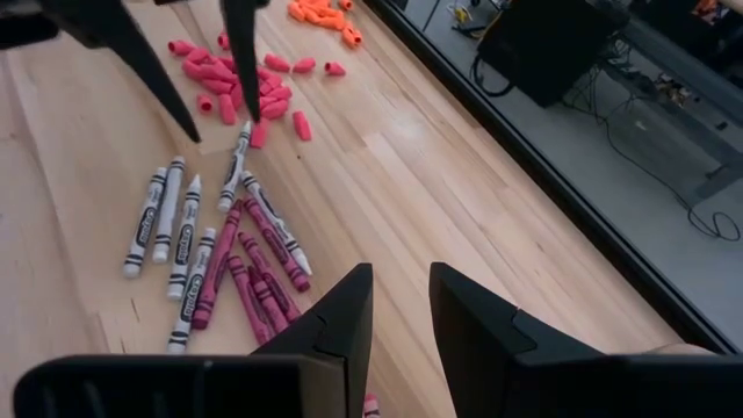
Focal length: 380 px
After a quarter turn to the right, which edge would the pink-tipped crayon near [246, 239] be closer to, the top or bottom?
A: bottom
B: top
B: top
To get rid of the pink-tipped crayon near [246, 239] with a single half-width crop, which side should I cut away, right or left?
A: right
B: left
B: left
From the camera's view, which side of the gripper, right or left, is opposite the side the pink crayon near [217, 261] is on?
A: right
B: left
A: right
